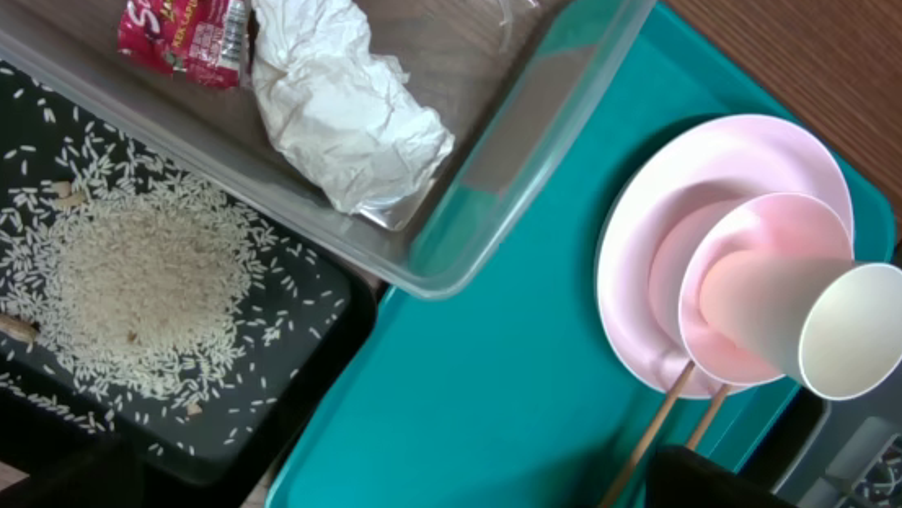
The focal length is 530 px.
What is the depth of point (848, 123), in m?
0.35
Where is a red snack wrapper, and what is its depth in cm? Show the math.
Location: (183, 25)
Opposite edges: (119, 35), (245, 35)
Apparent span = 245 - 119 = 126 px
Actual span ≈ 5.9 cm
Depth = focal length × actual span / apparent span = 530 × 5.9 / 126 = 24.8 cm
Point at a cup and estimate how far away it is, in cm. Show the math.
Location: (816, 311)
Opposite edges: (801, 382), (812, 258)
Apparent span = √((812 - 801)² + (382 - 258)²) = 124 px
Actual span ≈ 6.7 cm
Depth = focal length × actual span / apparent span = 530 × 6.7 / 124 = 28.6 cm
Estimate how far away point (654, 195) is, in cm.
32.6
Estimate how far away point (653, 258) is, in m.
0.34
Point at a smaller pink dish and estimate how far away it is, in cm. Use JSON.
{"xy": [783, 224], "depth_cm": 33.1}
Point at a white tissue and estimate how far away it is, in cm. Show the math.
Location: (367, 142)
Opposite edges: (270, 135), (375, 57)
Apparent span = √((375 - 270)² + (135 - 57)²) = 131 px
Actual span ≈ 6.3 cm
Depth = focal length × actual span / apparent span = 530 × 6.3 / 131 = 25.5 cm
